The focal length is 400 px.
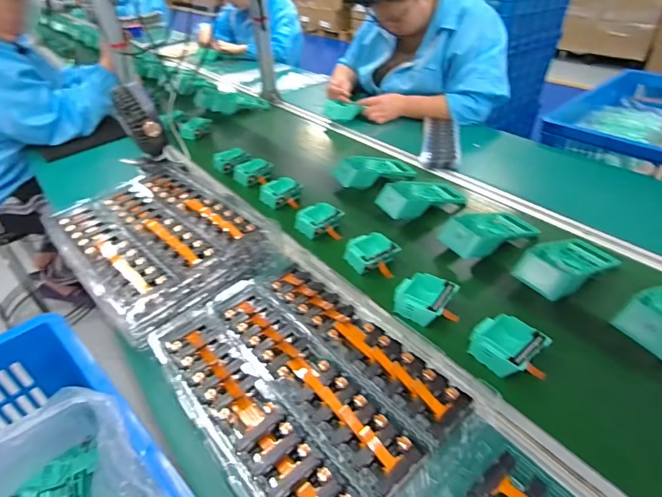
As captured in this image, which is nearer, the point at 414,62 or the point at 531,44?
the point at 414,62

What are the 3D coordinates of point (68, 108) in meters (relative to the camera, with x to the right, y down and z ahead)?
(-0.795, -0.423, 1.212)

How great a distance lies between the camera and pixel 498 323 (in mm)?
568

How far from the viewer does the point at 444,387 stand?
1.546ft

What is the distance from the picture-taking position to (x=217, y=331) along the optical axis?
22.38 inches

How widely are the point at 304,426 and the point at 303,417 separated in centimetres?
1.1

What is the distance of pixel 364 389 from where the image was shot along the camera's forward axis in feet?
1.579

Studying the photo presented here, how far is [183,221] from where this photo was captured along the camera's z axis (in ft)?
2.333

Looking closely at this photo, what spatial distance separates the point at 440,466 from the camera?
0.416m

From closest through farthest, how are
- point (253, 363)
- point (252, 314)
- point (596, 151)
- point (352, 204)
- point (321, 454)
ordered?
1. point (321, 454)
2. point (253, 363)
3. point (252, 314)
4. point (352, 204)
5. point (596, 151)

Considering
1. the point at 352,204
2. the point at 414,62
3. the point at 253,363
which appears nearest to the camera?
the point at 253,363

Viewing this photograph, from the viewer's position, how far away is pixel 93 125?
1267 millimetres

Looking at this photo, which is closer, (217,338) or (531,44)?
(217,338)

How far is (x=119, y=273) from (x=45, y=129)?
2.908 feet

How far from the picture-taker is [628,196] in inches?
47.32

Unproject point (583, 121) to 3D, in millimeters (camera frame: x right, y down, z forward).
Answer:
(847, -428, 1347)

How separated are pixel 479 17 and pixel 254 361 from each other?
3.960 ft

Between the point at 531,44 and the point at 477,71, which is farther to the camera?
the point at 531,44

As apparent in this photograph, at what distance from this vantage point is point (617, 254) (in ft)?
2.371

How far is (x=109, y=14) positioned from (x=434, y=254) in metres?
1.040

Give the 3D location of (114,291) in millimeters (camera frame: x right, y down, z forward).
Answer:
(-325, 65, 602)

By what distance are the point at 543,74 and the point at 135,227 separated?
2.561 meters

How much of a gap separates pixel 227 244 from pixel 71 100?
0.938 metres
